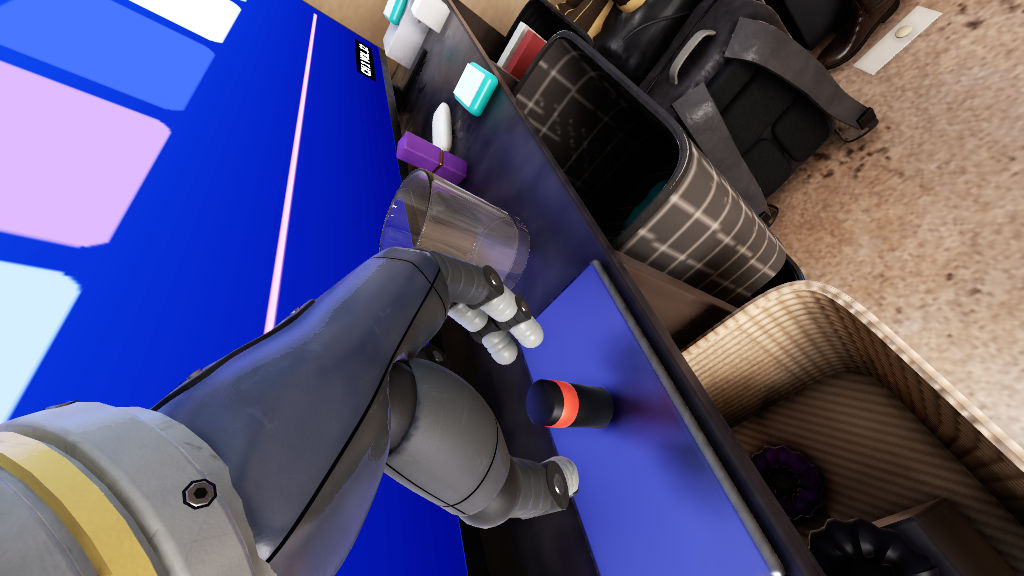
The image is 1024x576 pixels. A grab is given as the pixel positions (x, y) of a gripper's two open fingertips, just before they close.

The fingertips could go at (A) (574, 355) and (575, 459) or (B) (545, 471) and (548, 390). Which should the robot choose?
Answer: A

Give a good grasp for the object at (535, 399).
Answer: [[580, 449], [583, 363]]

